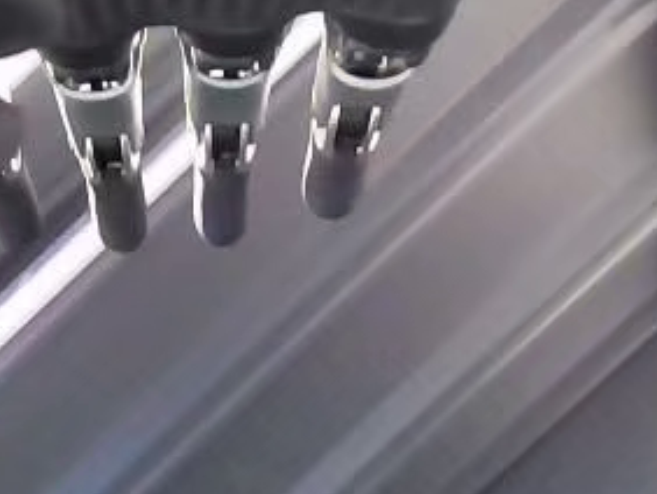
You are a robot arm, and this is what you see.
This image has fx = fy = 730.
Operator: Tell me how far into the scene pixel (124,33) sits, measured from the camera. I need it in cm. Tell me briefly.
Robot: It's about 8.9 cm away.
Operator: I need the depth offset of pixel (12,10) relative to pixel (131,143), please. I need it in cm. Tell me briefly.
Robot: Just about -11.2 cm.
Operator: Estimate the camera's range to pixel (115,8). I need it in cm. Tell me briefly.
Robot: It's 7.7 cm away.
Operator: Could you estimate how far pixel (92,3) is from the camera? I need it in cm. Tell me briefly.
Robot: 7.4 cm.
